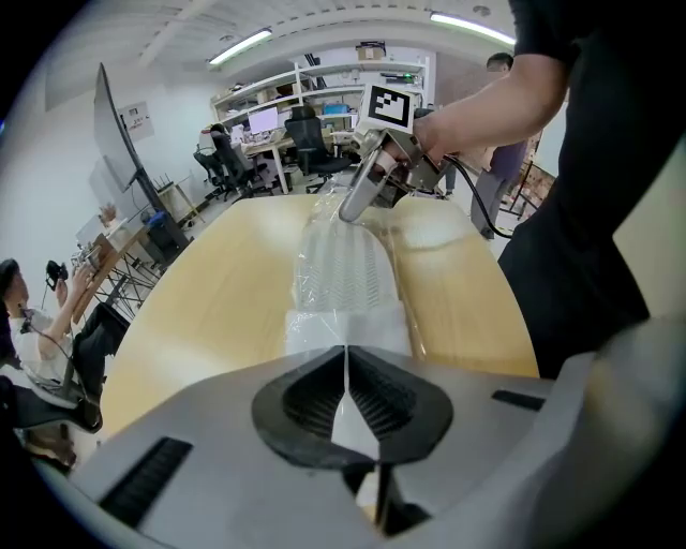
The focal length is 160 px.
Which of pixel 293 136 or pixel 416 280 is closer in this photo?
pixel 416 280

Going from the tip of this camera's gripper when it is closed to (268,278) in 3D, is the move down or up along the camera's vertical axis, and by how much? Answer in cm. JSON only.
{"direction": "up", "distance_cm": 4.1}

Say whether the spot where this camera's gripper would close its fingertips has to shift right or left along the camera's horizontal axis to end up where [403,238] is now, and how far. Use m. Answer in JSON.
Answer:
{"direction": "right", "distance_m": 0.086}

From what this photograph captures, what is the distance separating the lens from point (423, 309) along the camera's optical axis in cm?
16.7

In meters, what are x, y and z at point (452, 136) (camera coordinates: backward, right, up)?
(-0.169, 0.155, 0.192)

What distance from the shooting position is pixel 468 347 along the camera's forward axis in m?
0.132

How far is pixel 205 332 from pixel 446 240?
1.226 feet

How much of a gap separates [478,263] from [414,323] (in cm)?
15.3

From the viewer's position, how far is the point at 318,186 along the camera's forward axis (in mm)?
2082

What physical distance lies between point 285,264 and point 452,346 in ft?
0.753

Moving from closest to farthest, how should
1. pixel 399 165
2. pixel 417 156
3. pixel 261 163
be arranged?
pixel 417 156 → pixel 399 165 → pixel 261 163

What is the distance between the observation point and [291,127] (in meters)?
1.469

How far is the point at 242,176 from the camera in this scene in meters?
1.767

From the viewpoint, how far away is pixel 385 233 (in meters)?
0.262

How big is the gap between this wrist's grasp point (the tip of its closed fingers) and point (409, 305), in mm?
92

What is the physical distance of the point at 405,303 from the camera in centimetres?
17.5

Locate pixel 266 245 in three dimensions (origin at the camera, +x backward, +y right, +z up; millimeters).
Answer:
(-259, -135, 41)

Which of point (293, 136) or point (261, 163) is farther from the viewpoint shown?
point (261, 163)

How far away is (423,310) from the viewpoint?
0.166 meters

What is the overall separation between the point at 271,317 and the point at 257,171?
2532mm

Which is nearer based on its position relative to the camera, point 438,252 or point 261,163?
point 438,252

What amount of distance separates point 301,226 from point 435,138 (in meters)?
0.261

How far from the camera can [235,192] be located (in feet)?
8.374

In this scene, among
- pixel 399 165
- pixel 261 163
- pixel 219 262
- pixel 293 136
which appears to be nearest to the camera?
pixel 399 165

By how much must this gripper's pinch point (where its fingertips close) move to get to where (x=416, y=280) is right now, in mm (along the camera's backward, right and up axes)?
(-85, 82, 39)

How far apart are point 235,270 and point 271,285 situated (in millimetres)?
79

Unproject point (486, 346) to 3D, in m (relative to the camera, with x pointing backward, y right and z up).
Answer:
(-0.128, 0.148, -0.082)
